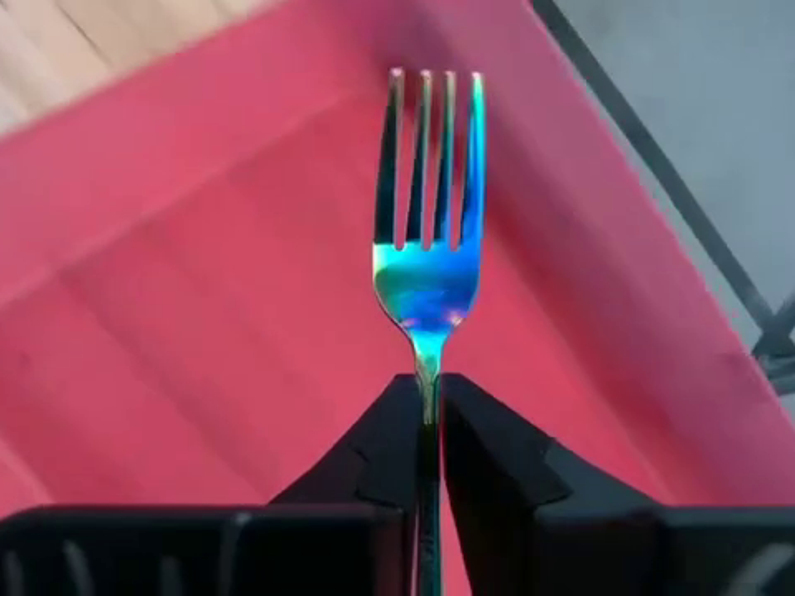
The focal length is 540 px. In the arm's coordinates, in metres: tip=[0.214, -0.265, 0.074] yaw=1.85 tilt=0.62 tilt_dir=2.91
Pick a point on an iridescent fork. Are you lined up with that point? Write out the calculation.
Iridescent fork: at (433, 252)
Going straight down, the gripper lands at: (337, 394)
Gap right in the image ~ -0.005 m (measured in the arm's xy plane; from this camera angle, the point appears right of the landing spot)
Gap up in the image ~ 0.026 m
Image right, in the arm's axes = (cos(yaw), sin(yaw)) = (cos(1.85), sin(1.85)) = (-0.276, 0.961)
Image up, in the arm's axes = (-sin(yaw), cos(yaw)) = (-0.961, -0.276)
Move = gap right * image right + gap up * image up = -0.005 * (-0.276, 0.961) + 0.026 * (-0.961, -0.276) = (-0.024, -0.012) m
Goal = tip + move = (0.214, -0.265) + (-0.024, -0.012) = (0.190, -0.277) m
Distance to move = sqrt((-0.024)**2 + (-0.012)**2) = 0.027 m
Lined up (within 0.02 m)? 0.027 >= 0.02, so no
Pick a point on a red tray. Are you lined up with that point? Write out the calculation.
Red tray: at (189, 331)
Going straight down, the gripper lands at: (337, 394)
Gap right in the image ~ -0.049 m
Gap up in the image ~ 0.019 m
Image right, in the arm's axes = (cos(yaw), sin(yaw)) = (cos(1.85), sin(1.85)) = (-0.276, 0.961)
Image up, in the arm's axes = (-sin(yaw), cos(yaw)) = (-0.961, -0.276)
Move = gap right * image right + gap up * image up = -0.049 * (-0.276, 0.961) + 0.019 * (-0.961, -0.276) = (-0.005, -0.052) m
Goal = tip + move = (0.214, -0.265) + (-0.005, -0.052) = (0.209, -0.317) m
Distance to move = sqrt((-0.005)**2 + (-0.052)**2) = 0.052 m
Lined up (within 0.02 m)? 0.052 >= 0.02, so no
